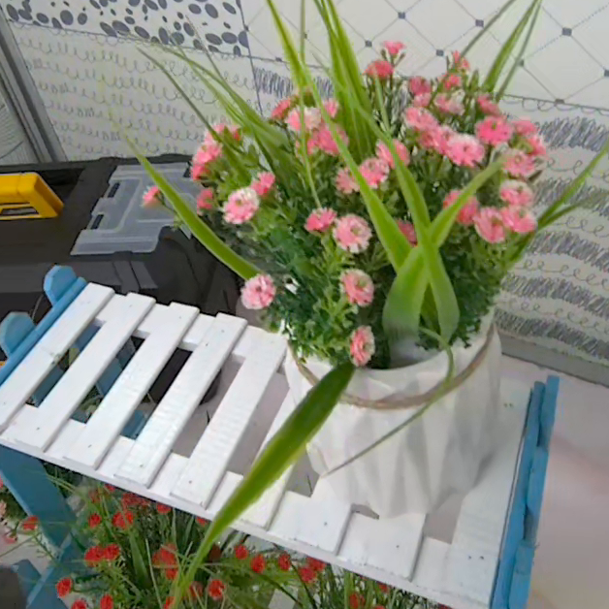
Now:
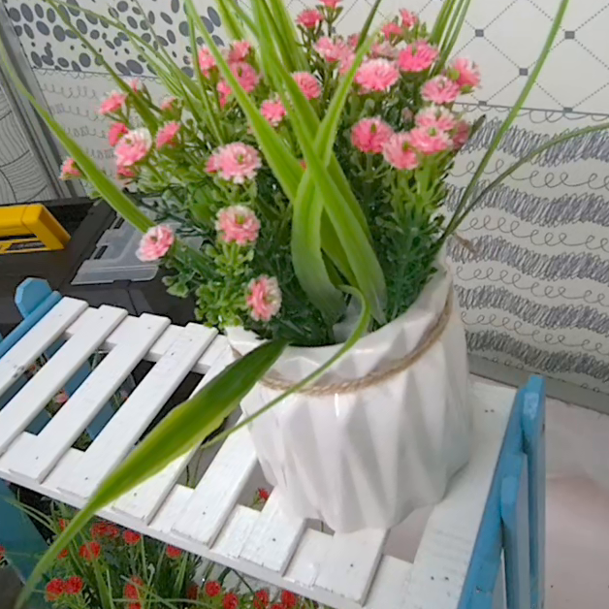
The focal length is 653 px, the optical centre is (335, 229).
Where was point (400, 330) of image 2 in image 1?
[454, 354]
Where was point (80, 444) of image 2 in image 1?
[129, 432]
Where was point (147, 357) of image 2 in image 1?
[182, 346]
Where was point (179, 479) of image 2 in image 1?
[231, 466]
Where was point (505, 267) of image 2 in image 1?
hidden
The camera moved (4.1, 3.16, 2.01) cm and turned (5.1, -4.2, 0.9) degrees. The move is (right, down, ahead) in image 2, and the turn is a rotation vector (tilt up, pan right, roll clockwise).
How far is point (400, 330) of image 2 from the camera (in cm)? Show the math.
Same point in image 1: (454, 354)
Lens distortion: small, but non-square pixels can throw off triangulation
Depth ≈ 20.3 cm
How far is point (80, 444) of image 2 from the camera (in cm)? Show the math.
Same point in image 1: (129, 432)
Lens distortion: small, but non-square pixels can throw off triangulation
Depth ≈ 31.7 cm
